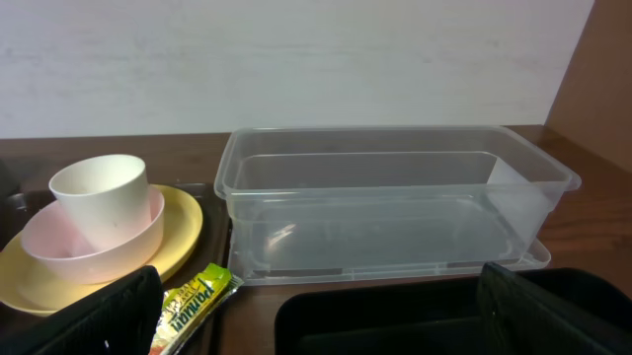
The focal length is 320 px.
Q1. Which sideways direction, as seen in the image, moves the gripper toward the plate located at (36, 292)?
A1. left

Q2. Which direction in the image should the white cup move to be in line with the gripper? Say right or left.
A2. right

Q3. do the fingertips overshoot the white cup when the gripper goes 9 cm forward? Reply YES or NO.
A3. NO

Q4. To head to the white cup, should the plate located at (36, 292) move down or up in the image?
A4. up

